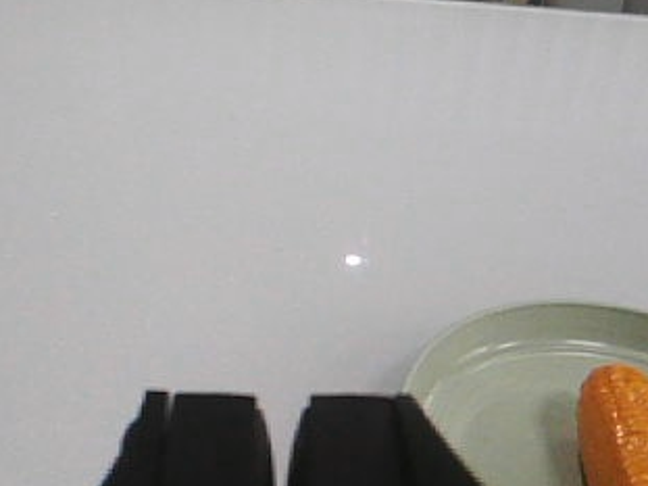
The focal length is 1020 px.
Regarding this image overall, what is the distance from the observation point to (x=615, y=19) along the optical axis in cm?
88.1

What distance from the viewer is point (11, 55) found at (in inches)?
28.04

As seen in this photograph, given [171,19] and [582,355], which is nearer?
[582,355]

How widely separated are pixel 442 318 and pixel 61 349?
0.189 m

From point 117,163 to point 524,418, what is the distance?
0.957ft

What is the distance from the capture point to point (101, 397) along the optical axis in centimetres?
45.2

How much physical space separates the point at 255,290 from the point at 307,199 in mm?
94

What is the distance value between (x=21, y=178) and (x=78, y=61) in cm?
15.6

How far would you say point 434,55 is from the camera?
0.784 meters

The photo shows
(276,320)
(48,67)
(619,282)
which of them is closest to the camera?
(276,320)

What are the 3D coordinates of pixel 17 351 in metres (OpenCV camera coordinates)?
(-0.142, 0.050, 0.470)

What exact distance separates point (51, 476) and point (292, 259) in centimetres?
18.7

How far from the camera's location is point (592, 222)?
2.009ft

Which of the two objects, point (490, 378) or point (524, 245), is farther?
point (524, 245)

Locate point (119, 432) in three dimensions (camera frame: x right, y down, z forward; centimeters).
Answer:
(-8.7, 8.1, 43.6)

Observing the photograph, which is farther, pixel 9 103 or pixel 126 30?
pixel 126 30

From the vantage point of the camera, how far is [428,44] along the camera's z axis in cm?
80.1

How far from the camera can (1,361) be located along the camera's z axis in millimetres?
463

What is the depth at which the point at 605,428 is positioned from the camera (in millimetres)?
407

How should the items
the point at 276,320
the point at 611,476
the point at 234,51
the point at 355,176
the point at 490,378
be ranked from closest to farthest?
the point at 611,476, the point at 490,378, the point at 276,320, the point at 355,176, the point at 234,51

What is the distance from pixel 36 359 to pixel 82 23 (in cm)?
37.4

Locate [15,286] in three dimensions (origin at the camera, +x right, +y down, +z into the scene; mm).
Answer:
(-154, 22, 507)

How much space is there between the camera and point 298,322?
0.507 metres
